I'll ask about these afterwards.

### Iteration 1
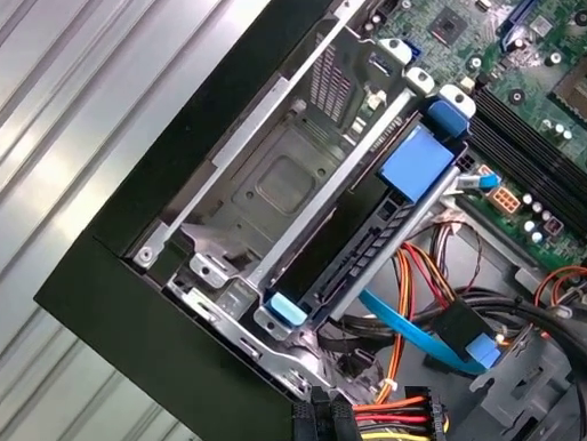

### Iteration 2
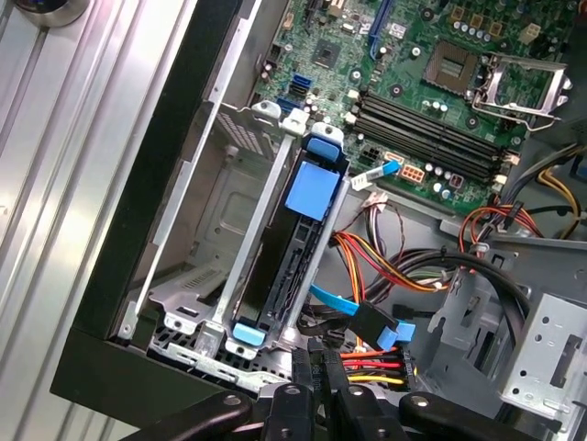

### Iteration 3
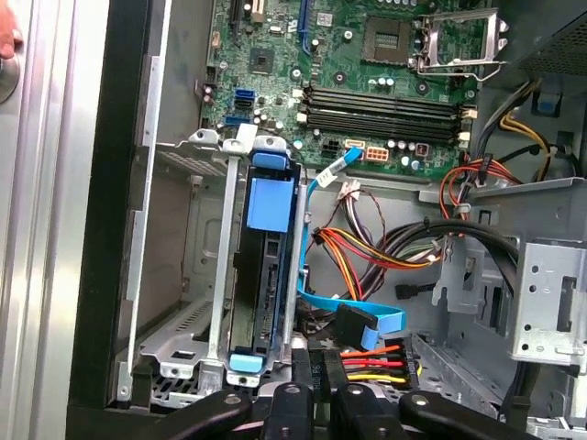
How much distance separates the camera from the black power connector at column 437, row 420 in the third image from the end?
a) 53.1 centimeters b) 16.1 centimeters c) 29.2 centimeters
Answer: b

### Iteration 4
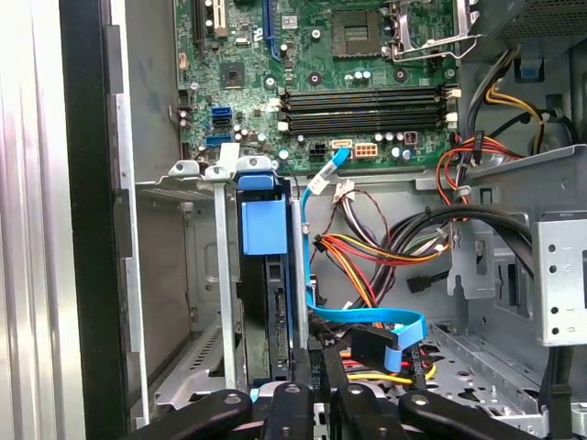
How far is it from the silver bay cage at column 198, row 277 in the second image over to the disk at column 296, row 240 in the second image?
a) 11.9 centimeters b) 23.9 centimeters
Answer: a
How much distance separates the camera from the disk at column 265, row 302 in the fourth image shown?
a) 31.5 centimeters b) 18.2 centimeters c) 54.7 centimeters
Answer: b
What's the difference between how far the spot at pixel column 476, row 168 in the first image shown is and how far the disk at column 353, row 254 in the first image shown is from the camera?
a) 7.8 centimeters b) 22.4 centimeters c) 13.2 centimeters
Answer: c
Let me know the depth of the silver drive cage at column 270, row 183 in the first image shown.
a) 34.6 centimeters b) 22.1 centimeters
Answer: a
